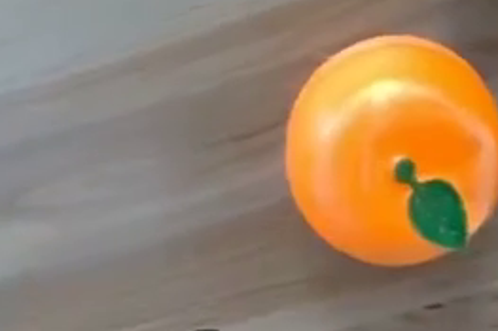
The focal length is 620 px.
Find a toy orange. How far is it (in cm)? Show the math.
Pixel: (396, 140)
Edges: (396, 36), (396, 263)
Span in pixels = 263 − 36 = 227 px
Physical span ≈ 5.2 cm
Depth = focal length × physical span ÷ span in pixels = 620 × 5.2 ÷ 227 = 14.2 cm
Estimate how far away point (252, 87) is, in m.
0.172
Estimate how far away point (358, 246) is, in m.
0.144
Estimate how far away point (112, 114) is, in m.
0.177
